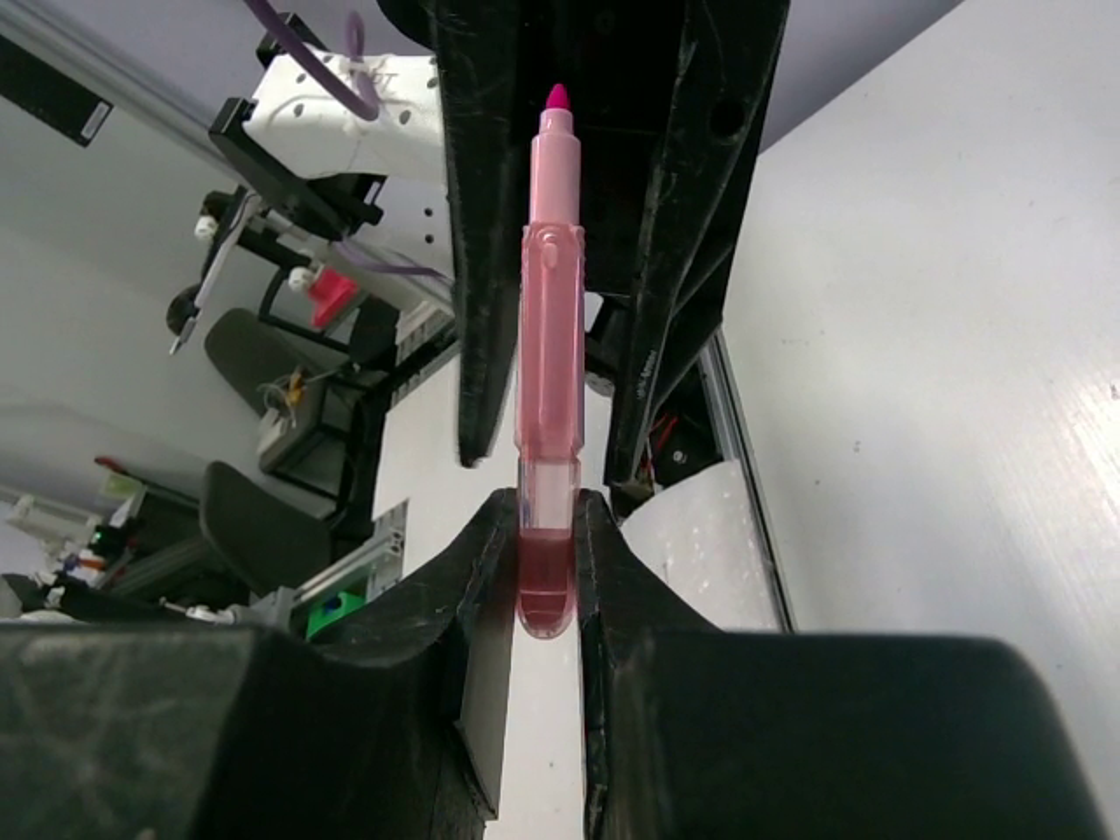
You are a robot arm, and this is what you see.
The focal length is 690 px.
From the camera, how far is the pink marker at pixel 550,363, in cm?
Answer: 13.6cm
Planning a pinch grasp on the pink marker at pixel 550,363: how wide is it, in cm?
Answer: 1.3cm
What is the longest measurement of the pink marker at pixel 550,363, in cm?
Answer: 12.1cm
